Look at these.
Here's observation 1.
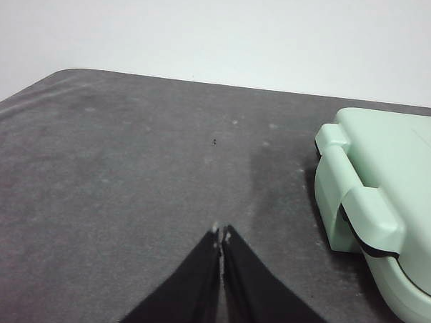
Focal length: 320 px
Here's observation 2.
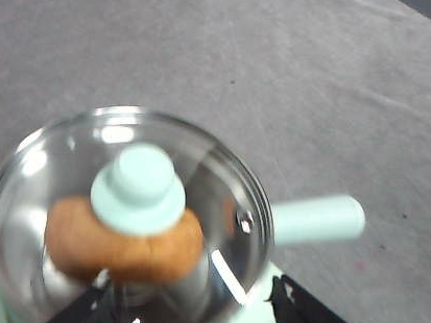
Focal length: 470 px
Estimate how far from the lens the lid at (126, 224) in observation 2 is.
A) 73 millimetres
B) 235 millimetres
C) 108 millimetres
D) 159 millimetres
B) 235 millimetres
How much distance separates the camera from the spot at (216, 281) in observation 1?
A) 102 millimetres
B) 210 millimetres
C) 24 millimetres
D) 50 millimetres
A) 102 millimetres
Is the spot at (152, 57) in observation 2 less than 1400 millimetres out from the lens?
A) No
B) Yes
B) Yes
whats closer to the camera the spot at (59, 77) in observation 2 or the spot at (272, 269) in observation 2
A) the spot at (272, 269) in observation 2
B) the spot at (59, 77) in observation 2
A) the spot at (272, 269) in observation 2
